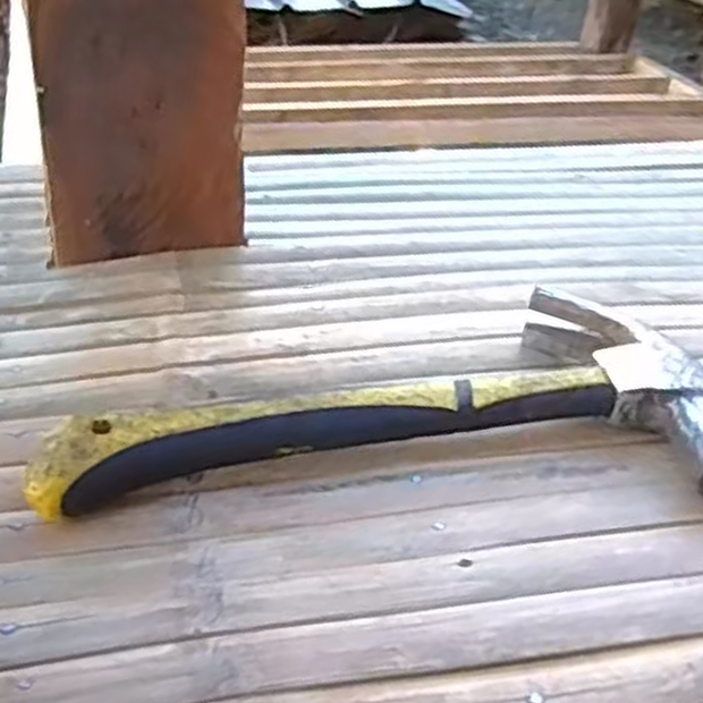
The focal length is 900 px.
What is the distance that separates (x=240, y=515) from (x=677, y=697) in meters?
0.14

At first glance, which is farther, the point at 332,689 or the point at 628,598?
the point at 628,598

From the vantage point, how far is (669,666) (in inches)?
10.21

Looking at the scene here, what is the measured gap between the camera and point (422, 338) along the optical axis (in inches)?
16.32

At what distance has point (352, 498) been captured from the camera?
1.026 feet

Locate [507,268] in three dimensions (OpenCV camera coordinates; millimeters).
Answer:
(80, -42, 487)

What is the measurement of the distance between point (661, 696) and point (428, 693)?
66mm

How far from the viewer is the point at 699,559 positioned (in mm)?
298

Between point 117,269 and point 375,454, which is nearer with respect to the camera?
point 375,454

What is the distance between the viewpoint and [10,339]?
40.0 centimetres

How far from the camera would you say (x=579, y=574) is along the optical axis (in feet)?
0.94

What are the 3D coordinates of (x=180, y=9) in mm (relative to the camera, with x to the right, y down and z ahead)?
(-77, -151, 418)

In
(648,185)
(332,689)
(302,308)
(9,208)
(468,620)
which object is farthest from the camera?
(648,185)

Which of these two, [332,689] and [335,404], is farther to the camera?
[335,404]

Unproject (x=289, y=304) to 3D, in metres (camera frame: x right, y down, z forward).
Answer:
(-0.030, -0.022, 0.435)

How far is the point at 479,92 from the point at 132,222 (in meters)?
2.50

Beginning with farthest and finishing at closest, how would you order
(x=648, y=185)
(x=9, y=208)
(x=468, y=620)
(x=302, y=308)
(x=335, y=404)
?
(x=648, y=185) > (x=9, y=208) > (x=302, y=308) > (x=335, y=404) > (x=468, y=620)

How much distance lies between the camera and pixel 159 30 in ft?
1.38

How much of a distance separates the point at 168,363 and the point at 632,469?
192mm

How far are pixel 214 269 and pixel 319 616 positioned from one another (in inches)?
9.24

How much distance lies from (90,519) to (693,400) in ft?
0.72

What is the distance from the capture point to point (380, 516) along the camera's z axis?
306mm

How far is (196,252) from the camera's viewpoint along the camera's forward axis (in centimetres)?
46.9
